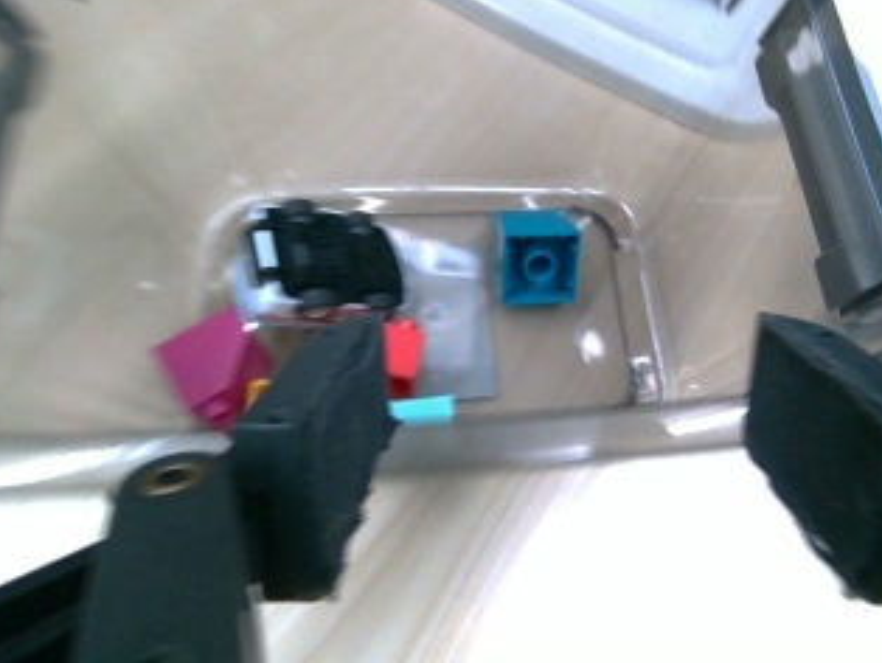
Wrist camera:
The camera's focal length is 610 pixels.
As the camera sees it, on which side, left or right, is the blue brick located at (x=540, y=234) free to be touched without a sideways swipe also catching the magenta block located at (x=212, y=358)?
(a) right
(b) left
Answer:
a
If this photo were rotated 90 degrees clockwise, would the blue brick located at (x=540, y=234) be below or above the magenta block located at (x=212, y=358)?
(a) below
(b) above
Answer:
a
